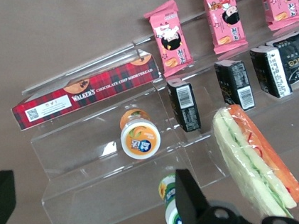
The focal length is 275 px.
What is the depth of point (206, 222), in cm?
9.1
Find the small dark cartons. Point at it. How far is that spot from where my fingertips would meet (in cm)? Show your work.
Where the fingertips would meet: pixel (97, 172), depth ~ 15.5 cm
Small dark cartons: pixel (236, 84), depth ~ 40.1 cm
Forward = object depth - fingertip depth = 40.1 - 15.5 = 24.6 cm
Right of the fingertips ~ 18.9 cm
Down from the fingertips ~ -4.4 cm
Straight-line distance = sqrt(forward**2 + right**2 + down**2) = sqrt(24.6**2 + 18.9**2 + (-4.4)**2) = 31.3 cm
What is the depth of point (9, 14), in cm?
52.6
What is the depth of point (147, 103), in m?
0.51
